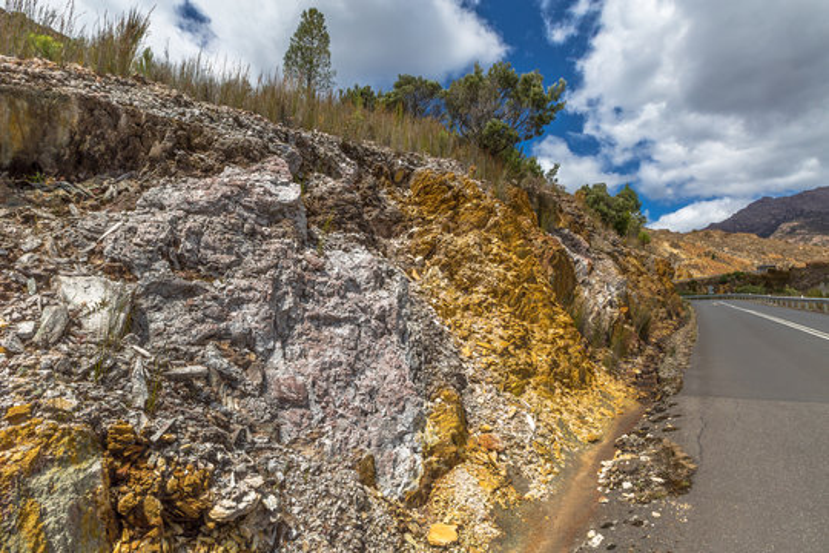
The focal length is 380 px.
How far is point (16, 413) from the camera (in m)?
2.125
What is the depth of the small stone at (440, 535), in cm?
352.9
